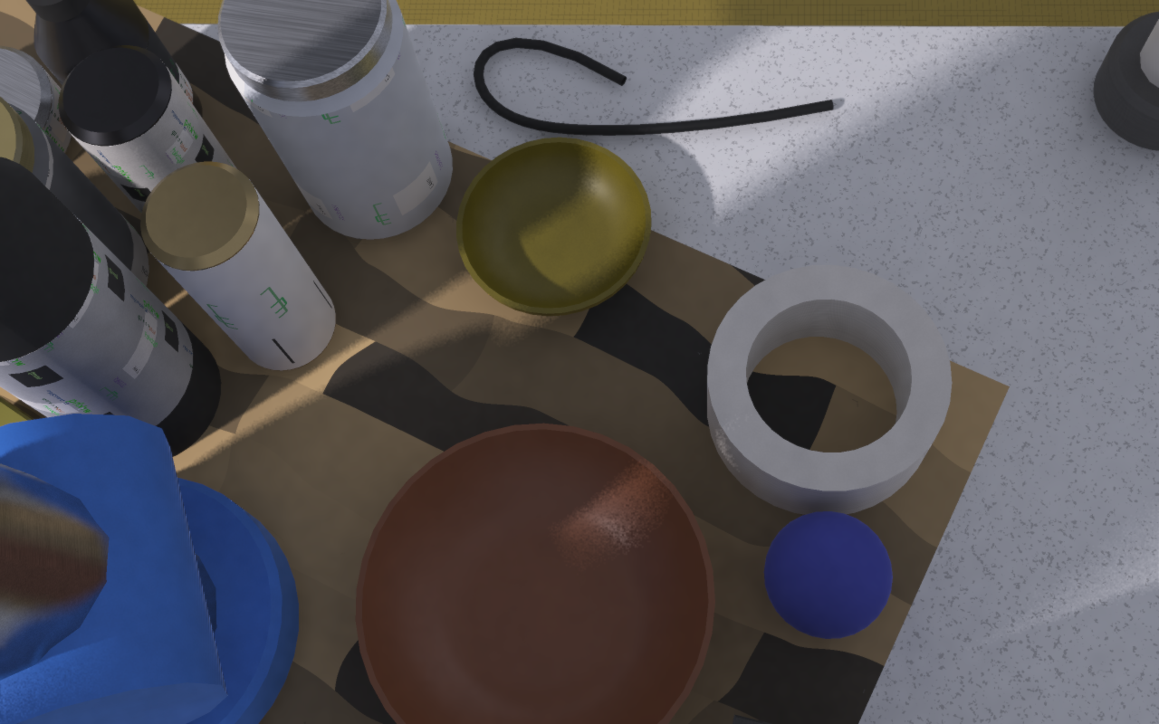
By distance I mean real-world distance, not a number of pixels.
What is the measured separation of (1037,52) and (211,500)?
0.495 meters

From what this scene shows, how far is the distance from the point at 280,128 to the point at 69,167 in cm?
11.0

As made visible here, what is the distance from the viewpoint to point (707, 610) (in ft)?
1.856

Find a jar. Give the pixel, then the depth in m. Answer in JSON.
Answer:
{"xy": [341, 108], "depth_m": 0.566}

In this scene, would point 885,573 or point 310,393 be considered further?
point 310,393

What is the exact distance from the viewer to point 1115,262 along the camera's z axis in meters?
0.647

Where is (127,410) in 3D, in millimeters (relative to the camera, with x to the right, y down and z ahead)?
(-211, 23, 592)

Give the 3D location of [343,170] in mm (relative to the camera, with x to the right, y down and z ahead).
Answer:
(-114, -93, 613)

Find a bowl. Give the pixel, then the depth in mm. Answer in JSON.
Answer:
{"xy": [535, 585], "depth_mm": 610}

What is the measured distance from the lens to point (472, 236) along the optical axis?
2.184 ft

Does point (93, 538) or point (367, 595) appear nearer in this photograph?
point (93, 538)

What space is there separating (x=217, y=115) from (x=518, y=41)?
17.7 cm

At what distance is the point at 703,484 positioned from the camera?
0.625m

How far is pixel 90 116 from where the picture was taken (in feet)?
1.878

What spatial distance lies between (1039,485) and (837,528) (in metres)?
0.120

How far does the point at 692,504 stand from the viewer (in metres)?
0.622

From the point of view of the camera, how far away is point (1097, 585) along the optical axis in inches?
23.29

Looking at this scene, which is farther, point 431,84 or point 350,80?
point 431,84

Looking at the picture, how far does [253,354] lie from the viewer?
2.109ft
